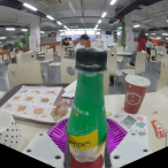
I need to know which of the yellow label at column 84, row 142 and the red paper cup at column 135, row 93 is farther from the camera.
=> The red paper cup
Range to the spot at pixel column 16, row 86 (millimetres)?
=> 499 mm
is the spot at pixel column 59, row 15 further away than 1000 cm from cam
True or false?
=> False
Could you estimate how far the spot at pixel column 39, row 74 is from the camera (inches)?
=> 26.8 in
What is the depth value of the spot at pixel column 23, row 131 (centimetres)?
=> 24.3 cm
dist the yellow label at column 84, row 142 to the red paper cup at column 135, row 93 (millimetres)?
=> 253 mm
